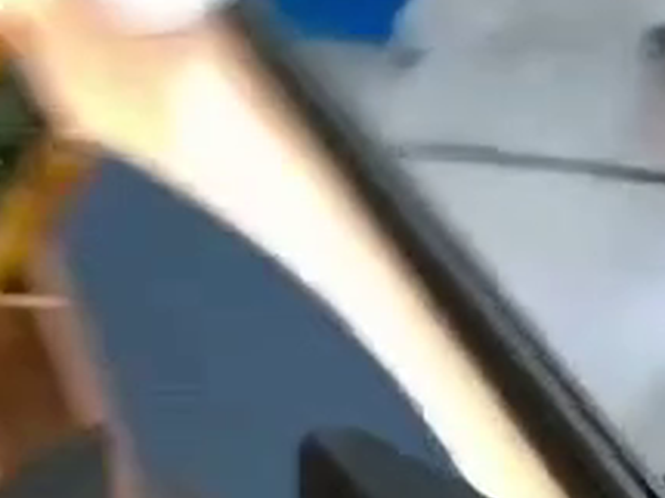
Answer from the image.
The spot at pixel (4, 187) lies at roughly 0.222 m from the camera.
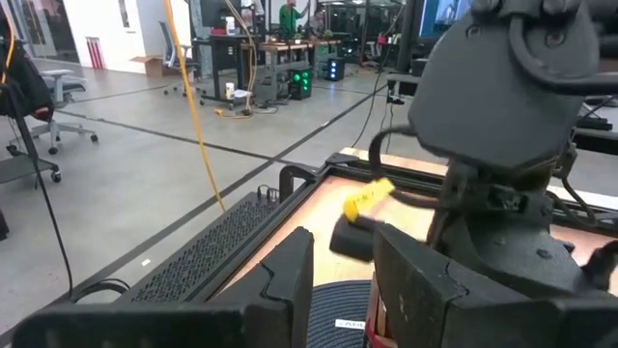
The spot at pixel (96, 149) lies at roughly 2.832 m from the camera.
